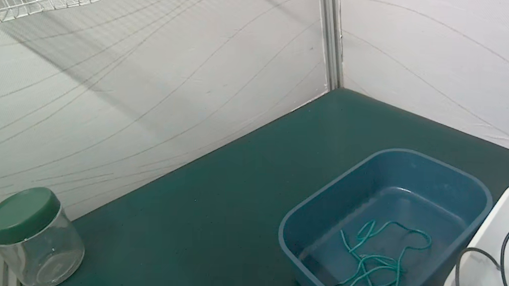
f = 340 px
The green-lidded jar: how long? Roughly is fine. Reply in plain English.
130 mm end to end.
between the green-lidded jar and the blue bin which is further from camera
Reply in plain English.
It's the blue bin.
